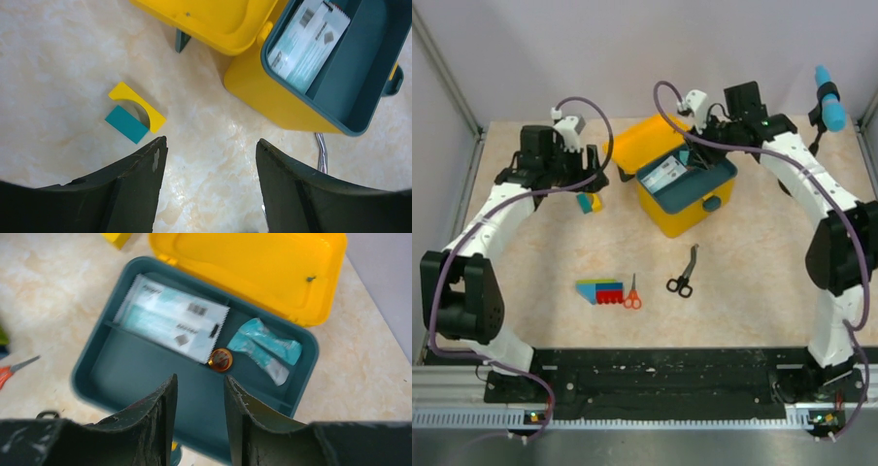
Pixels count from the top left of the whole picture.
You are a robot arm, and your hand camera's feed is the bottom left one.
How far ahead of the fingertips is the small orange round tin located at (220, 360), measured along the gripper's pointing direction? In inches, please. Roughly 2 in.
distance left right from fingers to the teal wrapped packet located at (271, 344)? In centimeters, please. Estimate: 8 cm to the right.
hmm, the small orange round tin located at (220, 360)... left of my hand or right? Right!
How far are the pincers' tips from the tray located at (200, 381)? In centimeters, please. I'd put it at 8 cm.
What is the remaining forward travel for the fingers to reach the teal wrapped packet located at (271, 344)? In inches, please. Roughly 3 in.
